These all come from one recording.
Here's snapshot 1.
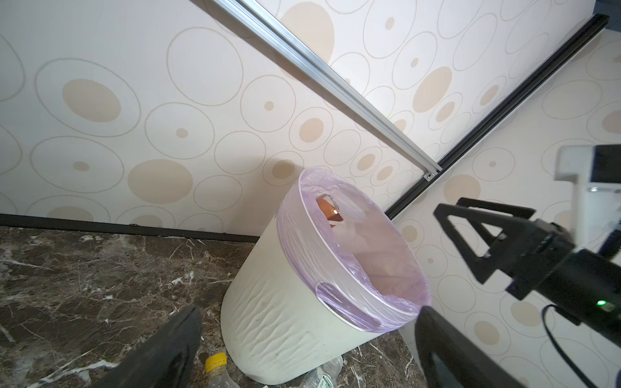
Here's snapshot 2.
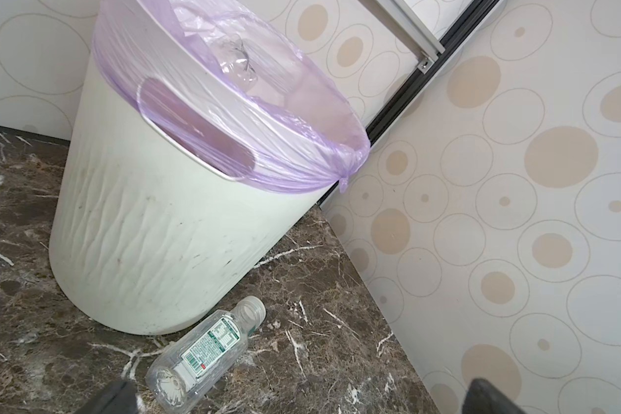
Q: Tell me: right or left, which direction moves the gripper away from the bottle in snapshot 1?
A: Right
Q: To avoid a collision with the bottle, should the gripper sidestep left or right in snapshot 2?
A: Right
